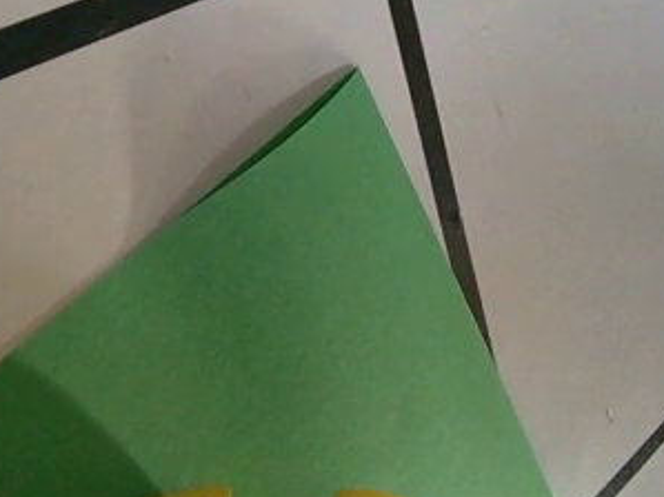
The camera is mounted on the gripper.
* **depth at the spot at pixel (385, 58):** 10 cm
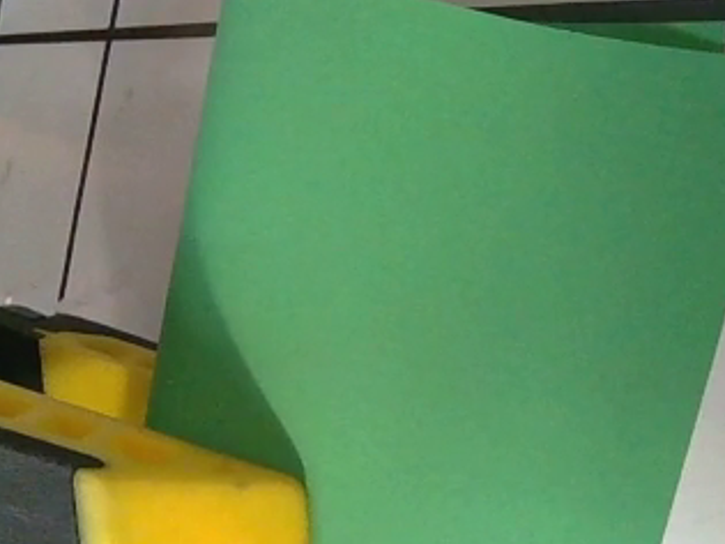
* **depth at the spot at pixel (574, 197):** 14 cm
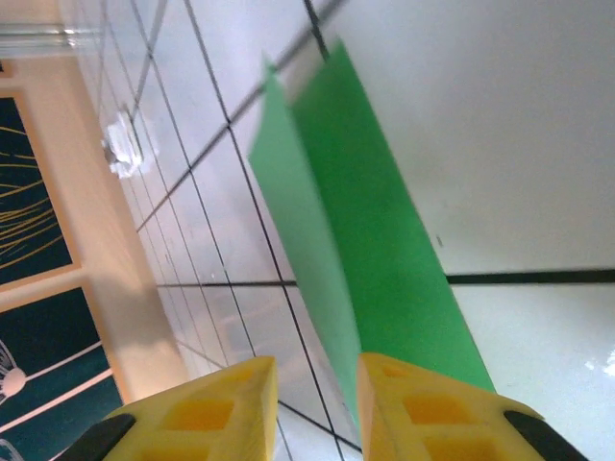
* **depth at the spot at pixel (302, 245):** 20 cm
